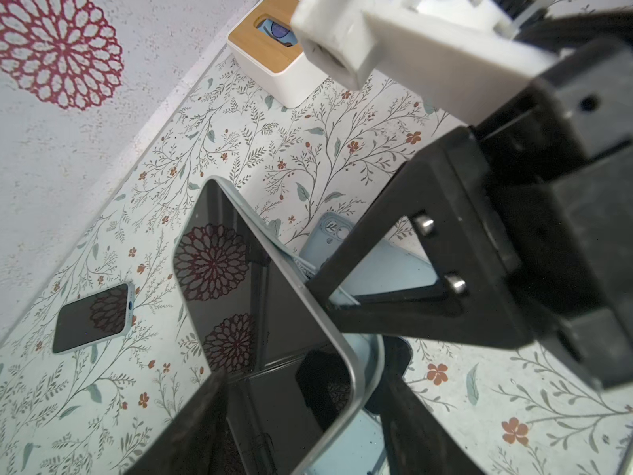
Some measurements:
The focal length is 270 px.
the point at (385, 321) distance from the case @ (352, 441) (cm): 21
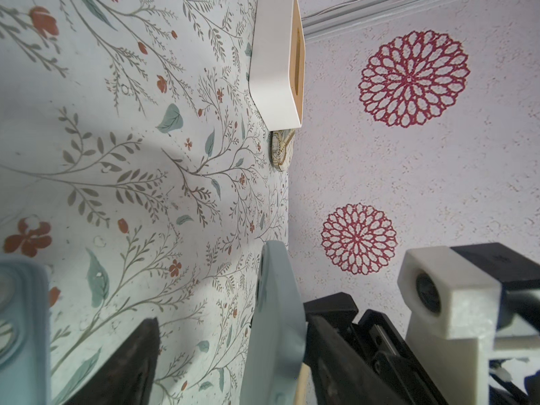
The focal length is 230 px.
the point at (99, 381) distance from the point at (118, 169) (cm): 11
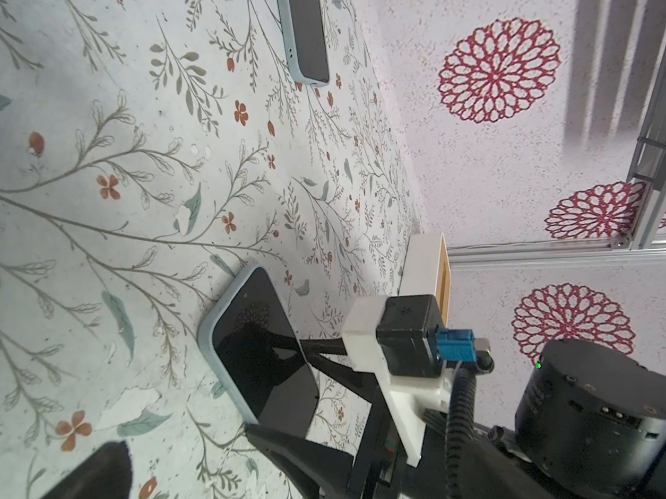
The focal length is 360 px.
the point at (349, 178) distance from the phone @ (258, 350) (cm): 26
